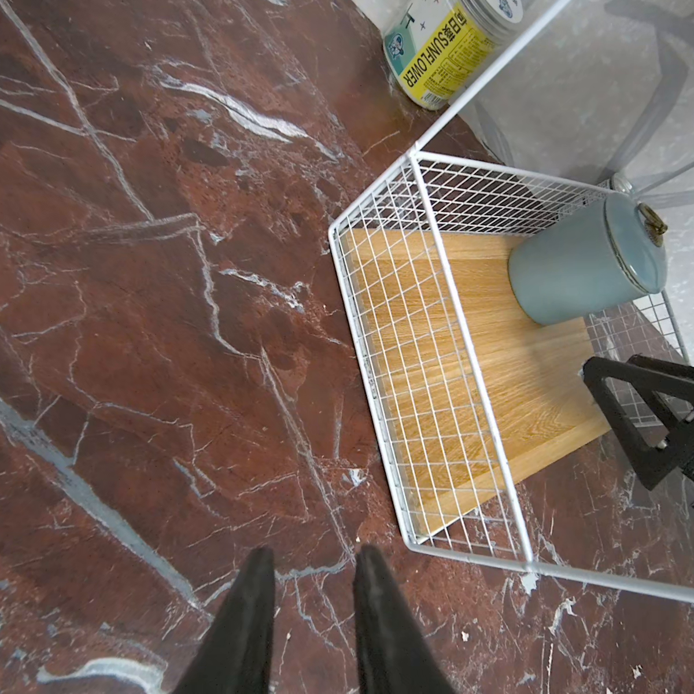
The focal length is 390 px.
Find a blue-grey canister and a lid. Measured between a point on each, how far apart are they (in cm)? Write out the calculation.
Blue-grey canister: pixel (586, 266), depth ≈ 30.1 cm
Lid: pixel (636, 227), depth ≈ 28.8 cm
Gap in the image plane ≈ 3.7 cm
Depth gap = 30.1 - 28.8 = 1.3 cm
Straight-line distance = √(gap in the image plane² + depth gap²) = √(3.7² + 1.3²) = 3.9 cm
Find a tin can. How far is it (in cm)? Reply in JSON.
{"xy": [447, 34], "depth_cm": 31.2}
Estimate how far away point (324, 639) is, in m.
0.202
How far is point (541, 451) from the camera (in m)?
0.315
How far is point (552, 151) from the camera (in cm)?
43.2
